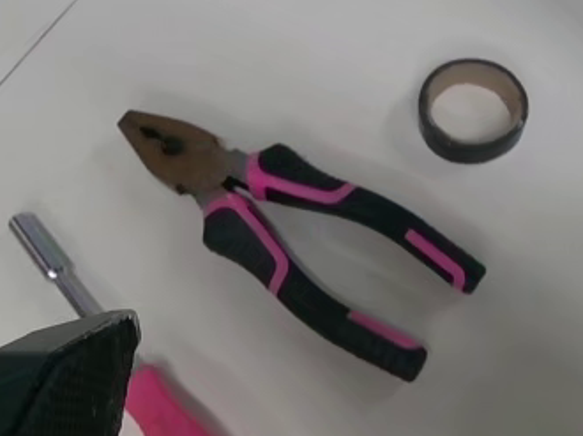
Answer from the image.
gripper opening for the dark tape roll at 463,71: 0.04 m.
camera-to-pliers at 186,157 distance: 0.27 m.
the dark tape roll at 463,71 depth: 0.28 m.
